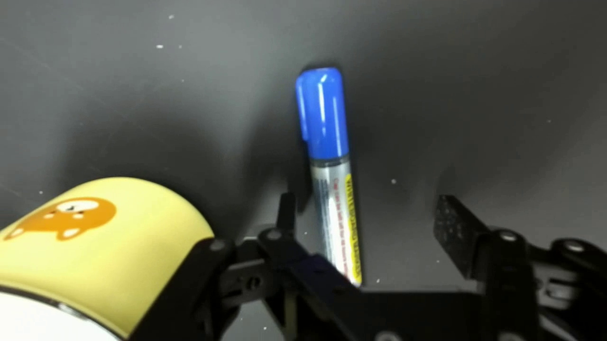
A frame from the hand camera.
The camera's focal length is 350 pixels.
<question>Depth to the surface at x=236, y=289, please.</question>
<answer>11.4 centimeters</answer>
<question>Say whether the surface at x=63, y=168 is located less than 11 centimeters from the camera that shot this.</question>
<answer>no</answer>
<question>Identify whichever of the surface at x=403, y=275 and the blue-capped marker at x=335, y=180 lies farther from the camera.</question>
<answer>the surface at x=403, y=275</answer>
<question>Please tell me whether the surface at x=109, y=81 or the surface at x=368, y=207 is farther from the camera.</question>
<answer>the surface at x=368, y=207</answer>
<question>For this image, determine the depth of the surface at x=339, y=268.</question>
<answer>16.9 centimeters</answer>
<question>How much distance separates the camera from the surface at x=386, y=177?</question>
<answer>17.1 centimeters</answer>
